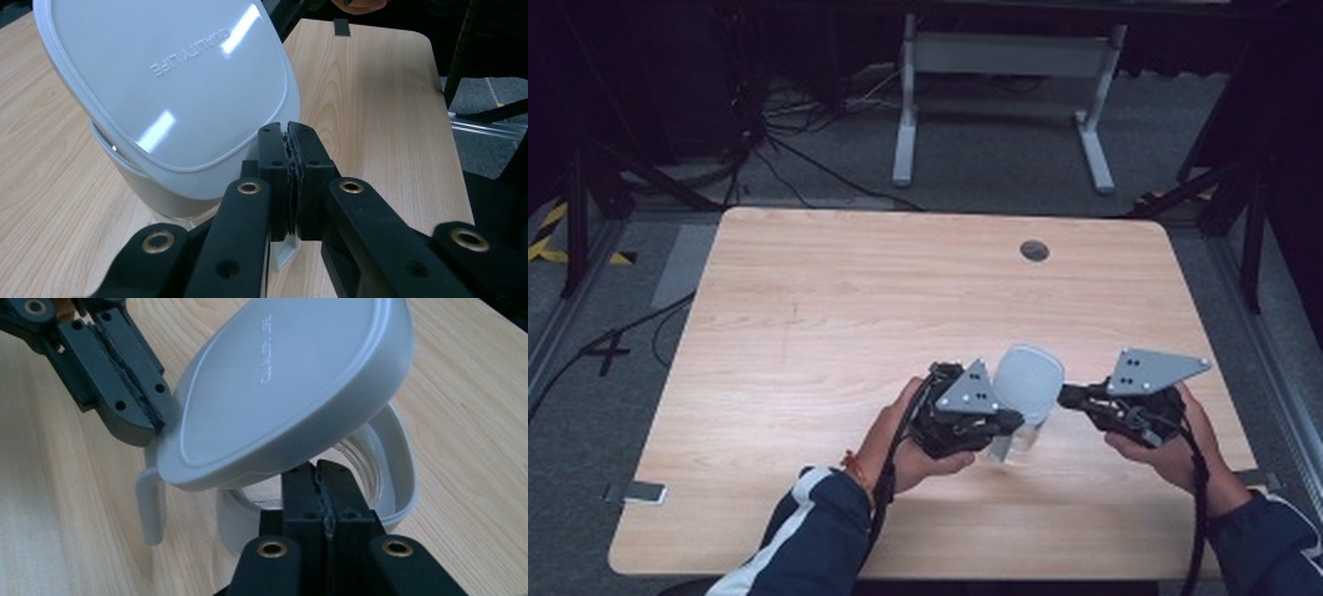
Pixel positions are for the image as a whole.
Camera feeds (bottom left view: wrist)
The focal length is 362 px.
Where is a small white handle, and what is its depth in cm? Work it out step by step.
Location: (150, 507)
Opposite edges: (137, 499), (163, 497)
Apparent span = √((163 − 137)² + (499 − 497)²) = 26 px
Physical span ≈ 1.1 cm
Distance = focal length × physical span ÷ apparent span = 362 × 1.1 ÷ 26 = 15.3 cm
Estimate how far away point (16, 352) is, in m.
0.291
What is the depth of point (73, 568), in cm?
19.9
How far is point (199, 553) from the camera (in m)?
0.214
